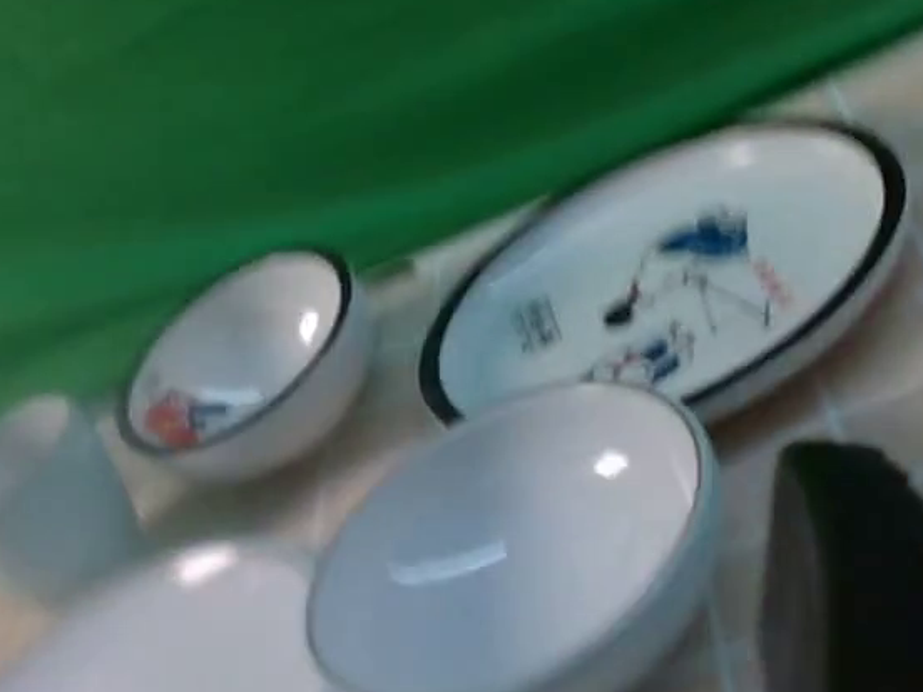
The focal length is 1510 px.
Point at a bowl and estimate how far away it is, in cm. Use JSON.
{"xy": [517, 565], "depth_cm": 46.2}
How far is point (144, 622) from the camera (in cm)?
54.9
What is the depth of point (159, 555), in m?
0.616
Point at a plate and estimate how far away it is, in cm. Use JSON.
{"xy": [681, 281], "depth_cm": 57.3}
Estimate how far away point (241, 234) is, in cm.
74.1
